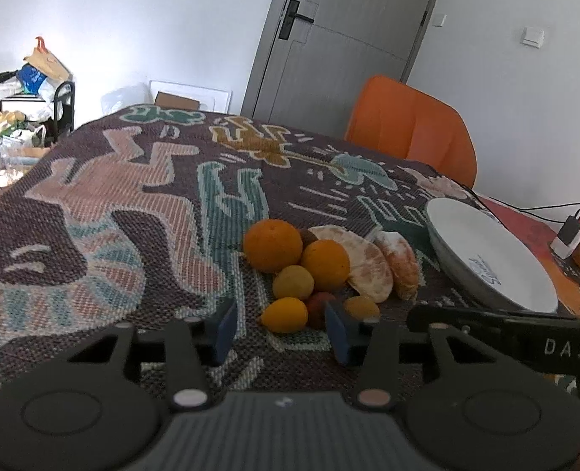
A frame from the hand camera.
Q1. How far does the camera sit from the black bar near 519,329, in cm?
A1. 9.8

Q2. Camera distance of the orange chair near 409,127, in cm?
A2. 85.5

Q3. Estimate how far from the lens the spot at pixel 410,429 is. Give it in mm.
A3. 48

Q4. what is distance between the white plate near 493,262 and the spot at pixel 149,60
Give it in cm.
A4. 173.2

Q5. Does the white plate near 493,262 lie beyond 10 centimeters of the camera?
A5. Yes.

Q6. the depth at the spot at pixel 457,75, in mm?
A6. 1230

